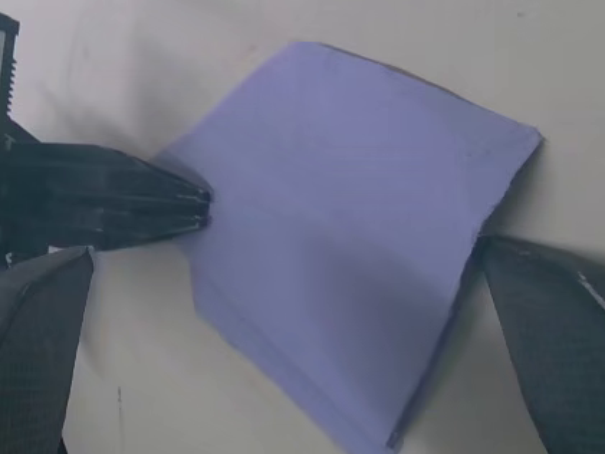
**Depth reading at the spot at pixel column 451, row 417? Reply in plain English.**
The camera is 11.2 cm from the spot at pixel column 451, row 417.

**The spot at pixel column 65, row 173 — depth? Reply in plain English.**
18.2 cm from the camera.

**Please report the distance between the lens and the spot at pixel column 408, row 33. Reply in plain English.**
It's 12.9 cm away.

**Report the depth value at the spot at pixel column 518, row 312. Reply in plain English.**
I'd say 9.3 cm.

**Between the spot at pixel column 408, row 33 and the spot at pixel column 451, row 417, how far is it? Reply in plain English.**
~8.2 cm

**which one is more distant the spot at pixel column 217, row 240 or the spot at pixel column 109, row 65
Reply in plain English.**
The farther one is the spot at pixel column 109, row 65.

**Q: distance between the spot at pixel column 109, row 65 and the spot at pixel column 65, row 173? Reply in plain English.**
Just about 8.8 cm.

